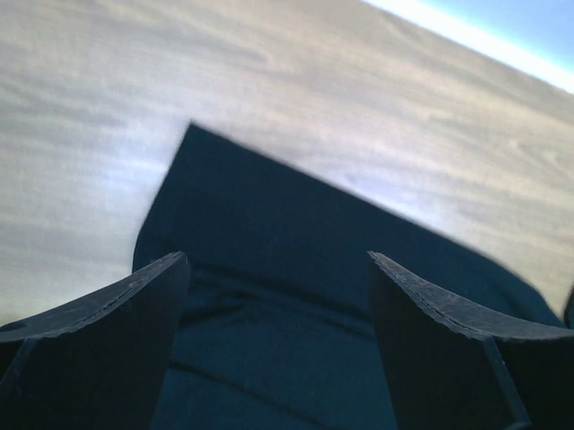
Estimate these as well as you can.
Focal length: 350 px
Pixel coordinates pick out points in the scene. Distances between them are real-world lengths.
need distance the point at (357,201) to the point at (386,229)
about 1.5 in

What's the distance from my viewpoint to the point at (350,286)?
about 12.1 in

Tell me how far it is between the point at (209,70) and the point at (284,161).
about 3.5 in

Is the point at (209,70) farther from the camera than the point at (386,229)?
no

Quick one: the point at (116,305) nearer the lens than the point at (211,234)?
yes

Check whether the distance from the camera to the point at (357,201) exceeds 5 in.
yes

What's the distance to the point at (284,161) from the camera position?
about 11.1 in

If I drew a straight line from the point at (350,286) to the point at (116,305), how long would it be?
about 9.4 in

